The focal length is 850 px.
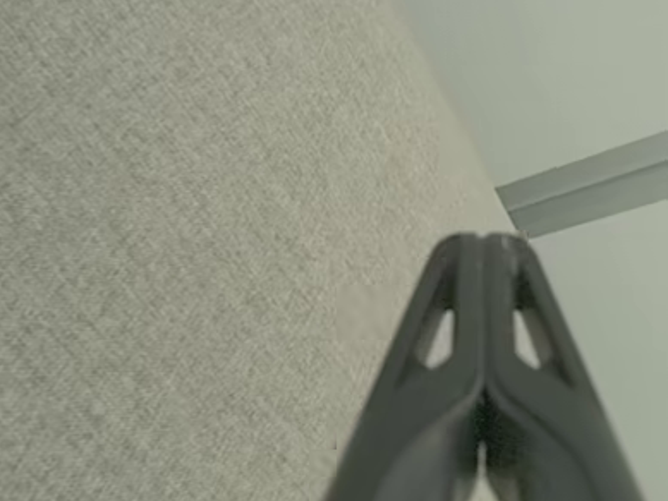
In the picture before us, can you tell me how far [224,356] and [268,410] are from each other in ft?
0.071

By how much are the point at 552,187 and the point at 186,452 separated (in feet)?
2.072

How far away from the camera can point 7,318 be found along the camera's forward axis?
0.178m

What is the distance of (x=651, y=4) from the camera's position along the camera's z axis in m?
0.654

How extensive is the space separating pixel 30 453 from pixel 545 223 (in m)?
0.693

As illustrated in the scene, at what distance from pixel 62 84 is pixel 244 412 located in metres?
0.093

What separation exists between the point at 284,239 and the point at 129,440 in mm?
85

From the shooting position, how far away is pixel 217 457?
0.701ft

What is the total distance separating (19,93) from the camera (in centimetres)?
19.4

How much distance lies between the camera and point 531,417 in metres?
0.074

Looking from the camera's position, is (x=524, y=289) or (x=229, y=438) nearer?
(x=524, y=289)

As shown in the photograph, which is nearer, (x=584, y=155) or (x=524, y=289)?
(x=524, y=289)

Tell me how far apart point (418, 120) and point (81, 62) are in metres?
0.195

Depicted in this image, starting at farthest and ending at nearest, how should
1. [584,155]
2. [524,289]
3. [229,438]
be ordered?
[584,155]
[229,438]
[524,289]

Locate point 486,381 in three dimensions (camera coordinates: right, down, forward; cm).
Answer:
(1.5, 1.2, 7.9)

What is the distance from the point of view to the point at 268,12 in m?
0.291

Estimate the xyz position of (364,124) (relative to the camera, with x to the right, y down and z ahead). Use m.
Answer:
(0.013, -0.050, 0.328)

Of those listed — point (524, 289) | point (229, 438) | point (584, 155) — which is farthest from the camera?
point (584, 155)

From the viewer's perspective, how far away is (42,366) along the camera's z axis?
0.594 ft

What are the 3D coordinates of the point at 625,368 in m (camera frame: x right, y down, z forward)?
(0.315, 0.127, 0.874)

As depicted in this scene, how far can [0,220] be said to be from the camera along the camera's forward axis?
0.182 metres

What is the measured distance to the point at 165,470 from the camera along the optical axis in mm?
201
